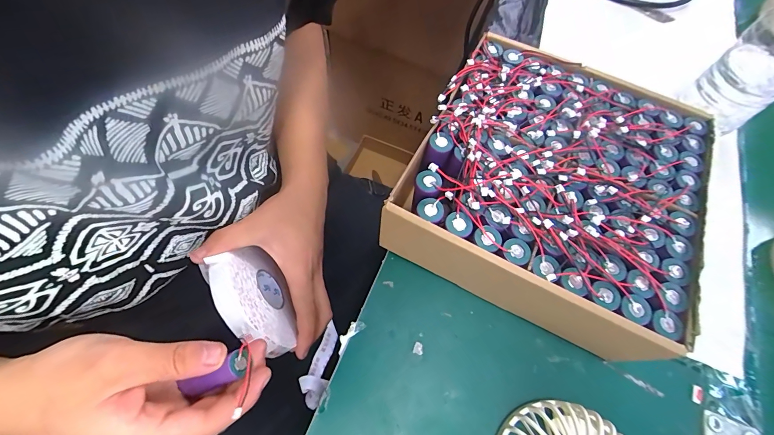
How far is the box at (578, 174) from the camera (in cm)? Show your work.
Endpoints: (386, 204), (686, 352)
Real size ~ 26.1 cm
Size in the image = sqrt((686 - 386)**2 + (352 - 204)**2) = 335 px
Focal length ~ 350 px
Depth = focal length * real size / size in the image = 350 * 26.1 / 335 = 27.3 cm
